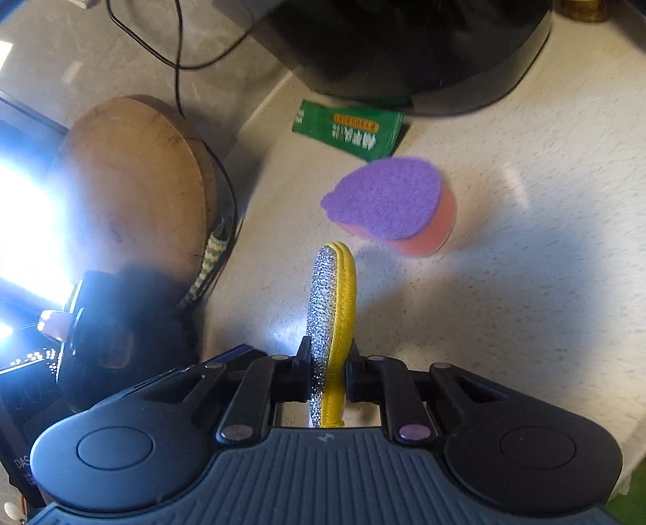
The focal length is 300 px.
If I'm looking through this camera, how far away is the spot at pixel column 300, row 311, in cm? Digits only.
27.3

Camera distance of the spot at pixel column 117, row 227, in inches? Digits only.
15.1

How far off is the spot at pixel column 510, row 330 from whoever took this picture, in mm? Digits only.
146

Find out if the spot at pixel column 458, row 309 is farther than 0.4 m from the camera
No

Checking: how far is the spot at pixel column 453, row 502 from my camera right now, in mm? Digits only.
37

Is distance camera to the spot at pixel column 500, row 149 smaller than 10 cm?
No

